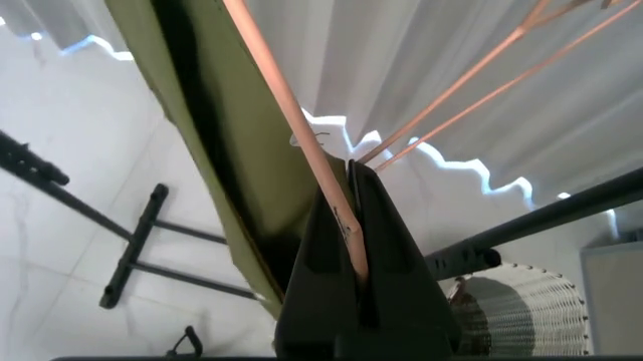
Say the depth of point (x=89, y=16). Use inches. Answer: The range from the camera to point (x=89, y=16) is 46.3 inches.
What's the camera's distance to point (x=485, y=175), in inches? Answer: The z-distance from the camera to point (x=485, y=175) is 52.0 inches.
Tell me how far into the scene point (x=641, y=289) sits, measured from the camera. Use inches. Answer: The depth at point (x=641, y=289) is 41.9 inches.
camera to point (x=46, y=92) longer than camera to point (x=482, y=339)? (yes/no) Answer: Yes
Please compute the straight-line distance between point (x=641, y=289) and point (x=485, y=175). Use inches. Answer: The distance from point (x=641, y=289) to point (x=485, y=175) is 23.6 inches.
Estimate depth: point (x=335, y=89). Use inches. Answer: Point (x=335, y=89) sits 45.5 inches from the camera.
